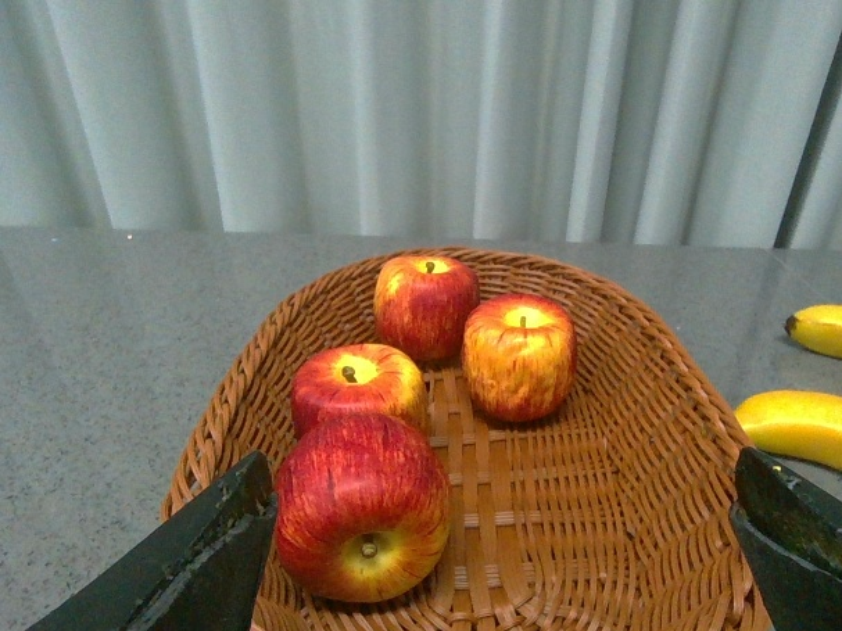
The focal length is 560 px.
[INFO] jaw tips to the banana seen at (839, 433) forward along the tool axis: 16.1 cm
[INFO] the woven basket seen at (593, 554) left or right of hand: right
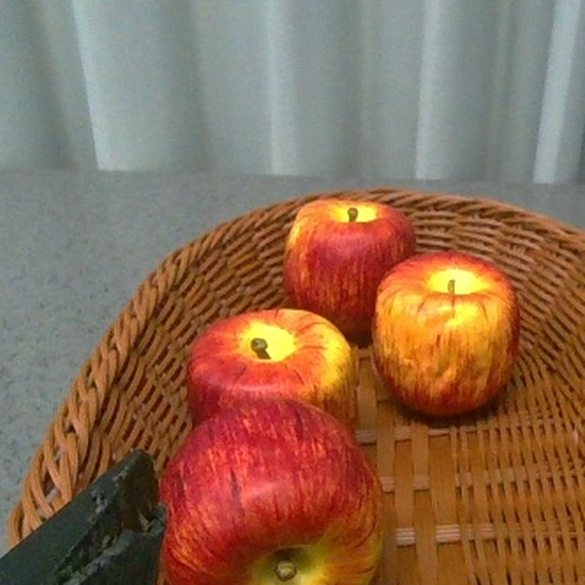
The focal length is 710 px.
[INFO] jaw tips to the red apple seen at (268, 485) forward along the tool axis: 6.8 cm
[INFO] the woven basket seen at (566, 577) left or right of hand: right
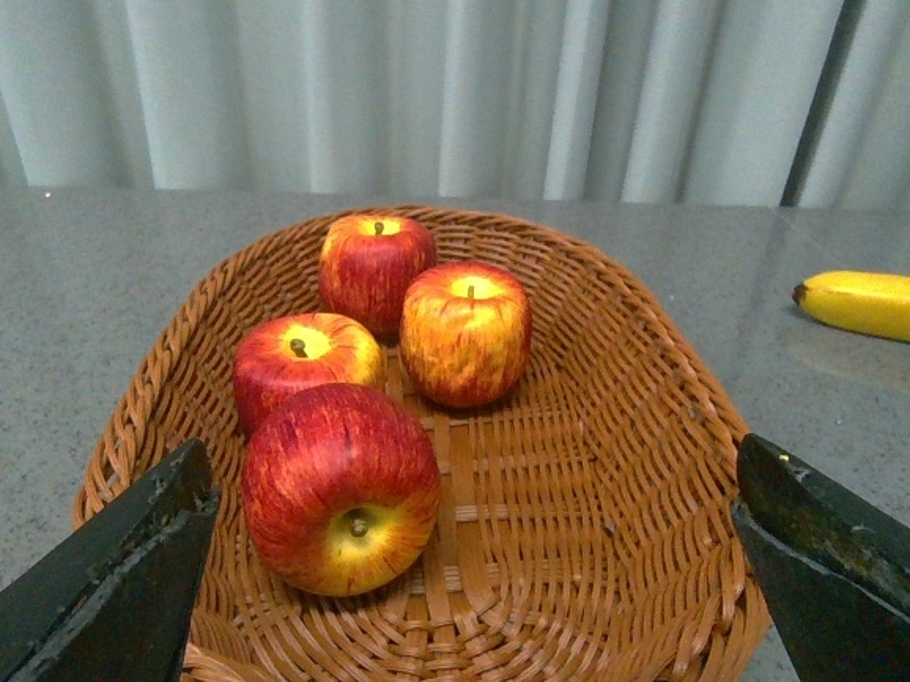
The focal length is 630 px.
[INFO] jaw tips to the banana seen at (852, 300) forward along the tool axis: 28.5 cm
[INFO] the red apple seen at (296, 352) left or right of hand: left
